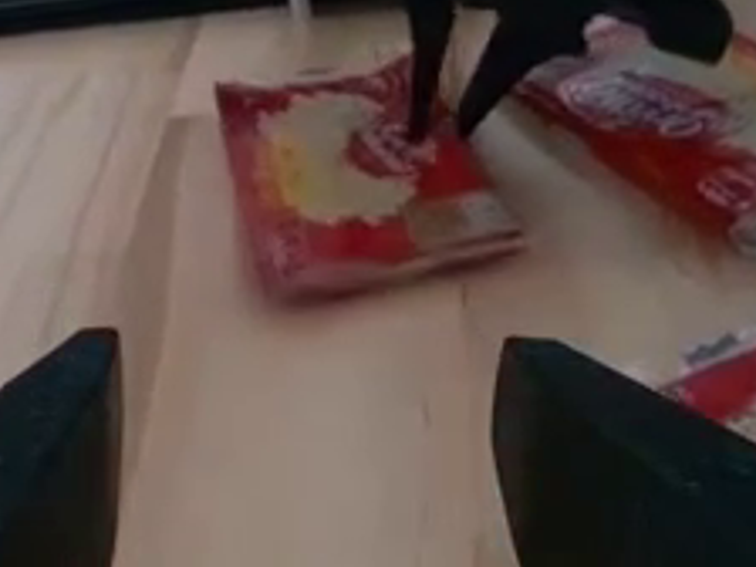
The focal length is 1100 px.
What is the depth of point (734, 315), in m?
0.370
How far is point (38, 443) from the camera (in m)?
0.078
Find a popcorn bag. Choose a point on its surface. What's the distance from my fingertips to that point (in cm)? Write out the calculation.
Where the fingertips would meet: at (328, 391), depth ≈ 11.0 cm
Popcorn bag: at (372, 207), depth ≈ 43.8 cm
Ahead = object depth - fingertip depth = 43.8 - 11.0 = 32.8 cm
Right of the fingertips ≈ 4.8 cm
Down from the fingertips ≈ -1.6 cm
Total distance = sqrt(ahead^2 + right^2 + down^2) = sqrt(32.8^2 + 4.8^2 + (-1.6)^2) = 33.2 cm
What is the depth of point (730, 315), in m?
0.371
